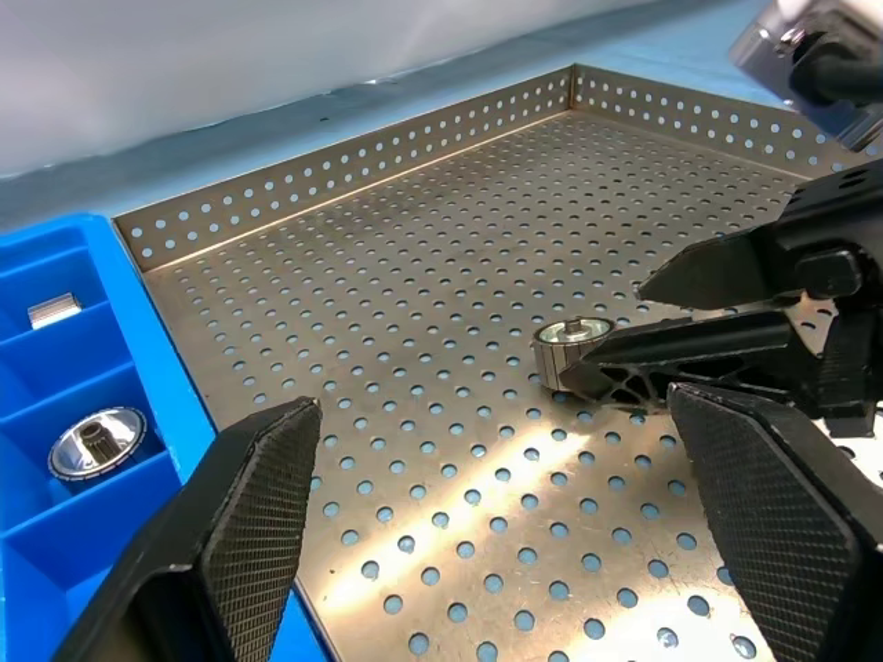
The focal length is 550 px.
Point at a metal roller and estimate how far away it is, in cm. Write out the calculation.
Pixel: (562, 341)
Edge pixels: (540, 375), (584, 317)
Apparent span = √((584 − 540)² + (375 − 317)²) = 73 px
Actual span ≈ 3.6 cm
Distance = focal length × actual span / apparent span = 550 × 3.6 / 73 = 27.1 cm
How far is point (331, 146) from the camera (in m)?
0.45
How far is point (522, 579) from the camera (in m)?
0.20
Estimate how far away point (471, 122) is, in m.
0.51
